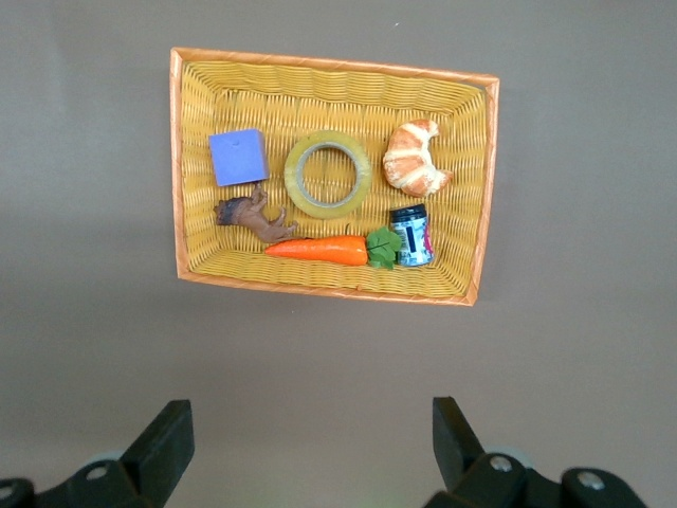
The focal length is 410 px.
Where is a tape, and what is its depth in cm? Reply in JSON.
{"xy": [321, 140], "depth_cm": 51.2}
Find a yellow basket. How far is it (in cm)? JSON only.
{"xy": [290, 97], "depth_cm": 54.5}
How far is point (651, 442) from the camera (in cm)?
62.2
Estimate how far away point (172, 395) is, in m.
0.62
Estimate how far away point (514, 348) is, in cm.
60.0
